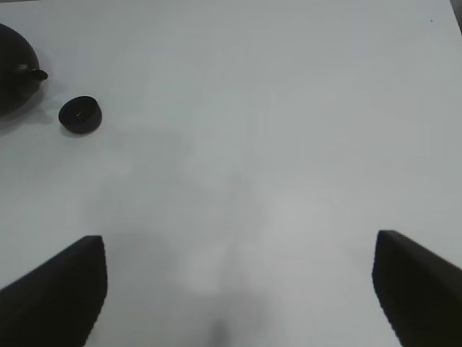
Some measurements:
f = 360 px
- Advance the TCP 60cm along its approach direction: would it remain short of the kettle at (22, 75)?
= no
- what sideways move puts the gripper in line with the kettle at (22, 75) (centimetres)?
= left: 23
